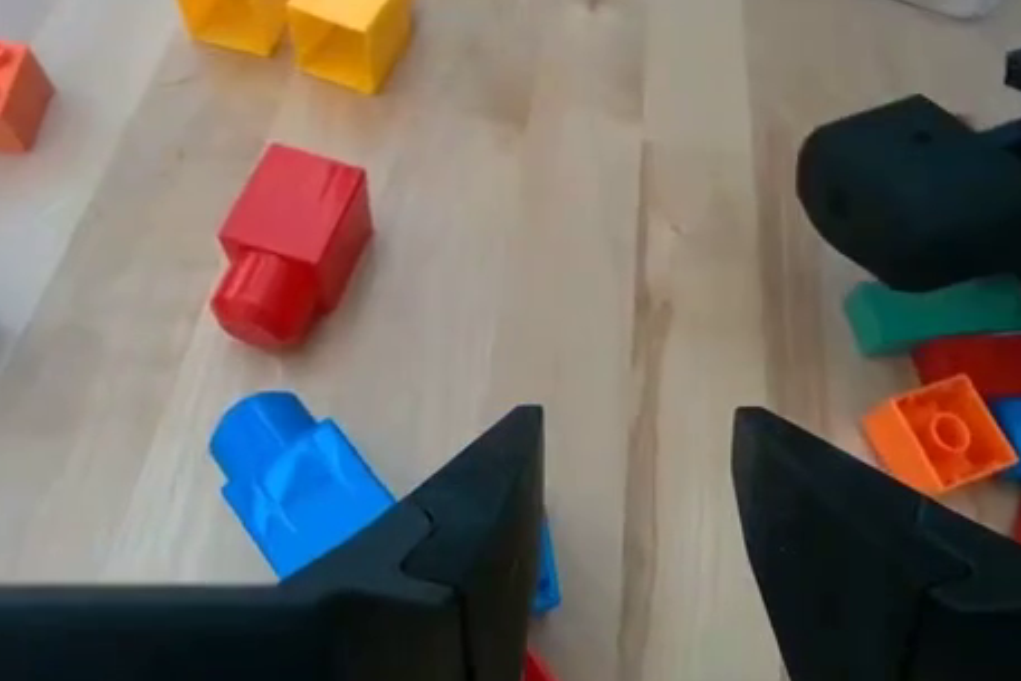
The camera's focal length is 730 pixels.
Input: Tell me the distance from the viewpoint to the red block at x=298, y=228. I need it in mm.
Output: About 213 millimeters from the camera.
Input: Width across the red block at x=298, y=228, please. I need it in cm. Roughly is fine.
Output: Something like 4 centimeters.
